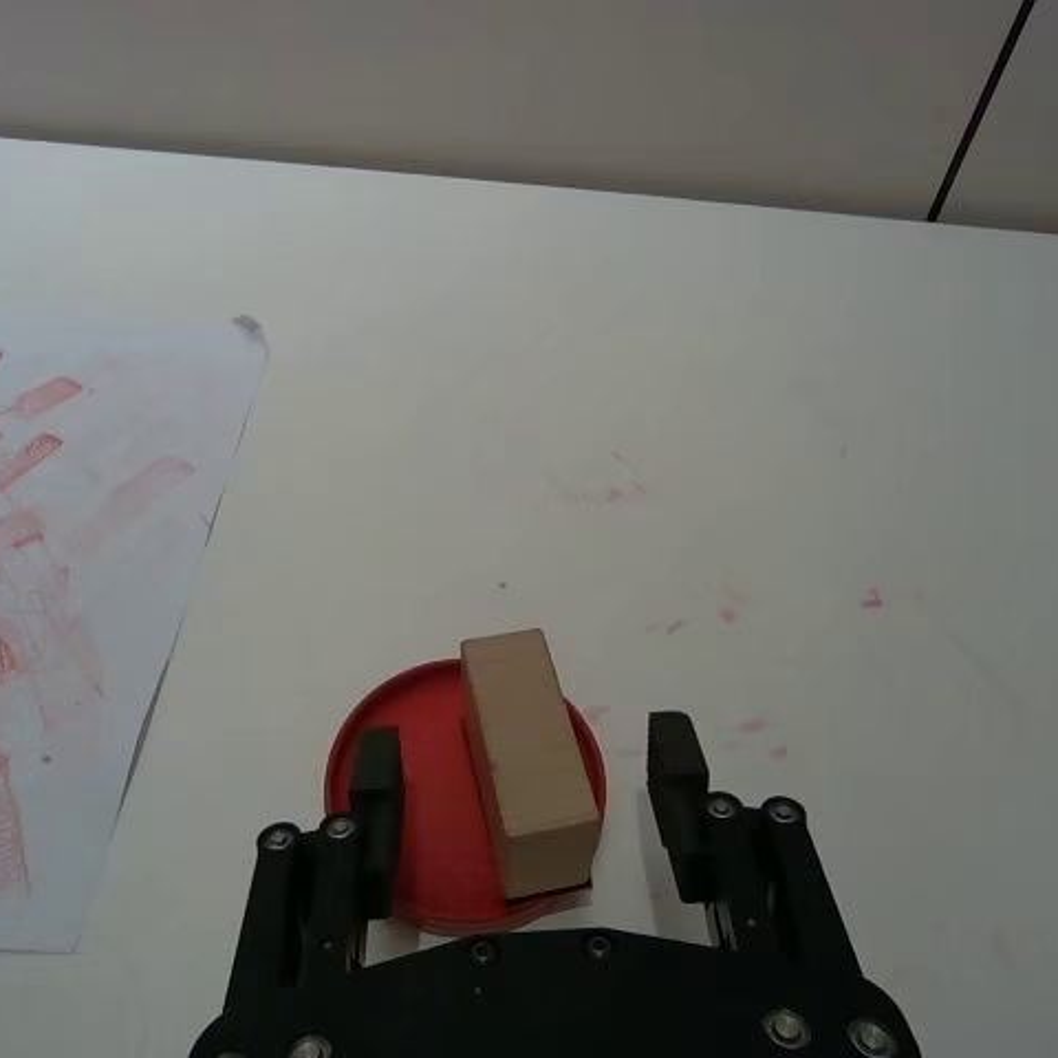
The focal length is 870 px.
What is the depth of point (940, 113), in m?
0.338
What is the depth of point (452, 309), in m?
0.320
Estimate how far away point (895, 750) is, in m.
0.214
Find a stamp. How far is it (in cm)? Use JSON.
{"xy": [527, 761], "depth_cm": 16.3}
